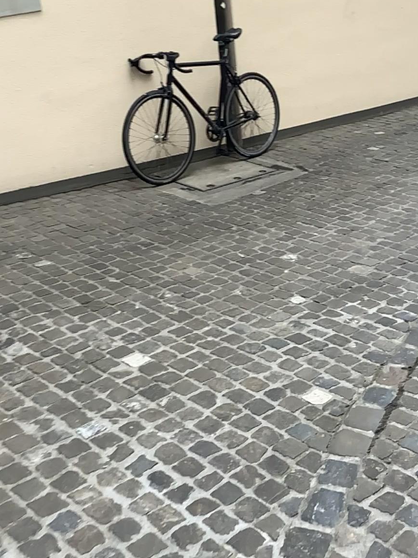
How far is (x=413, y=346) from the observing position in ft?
10.5

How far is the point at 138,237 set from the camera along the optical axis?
463cm

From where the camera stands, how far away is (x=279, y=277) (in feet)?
13.0

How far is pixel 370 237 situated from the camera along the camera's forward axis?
14.7ft

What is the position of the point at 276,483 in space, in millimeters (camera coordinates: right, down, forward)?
(212, 642, 2413)

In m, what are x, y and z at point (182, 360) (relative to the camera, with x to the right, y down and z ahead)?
(-0.11, 0.34, 3.18)

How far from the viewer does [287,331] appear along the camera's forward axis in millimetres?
3381

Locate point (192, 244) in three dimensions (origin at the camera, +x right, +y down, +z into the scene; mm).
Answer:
(-91, -199, 4489)

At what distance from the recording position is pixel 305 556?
2.11 m

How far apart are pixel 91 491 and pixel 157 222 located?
2.64 meters

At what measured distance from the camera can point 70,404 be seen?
2918 mm

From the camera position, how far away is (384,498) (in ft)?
7.53

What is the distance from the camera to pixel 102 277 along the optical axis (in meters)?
4.06
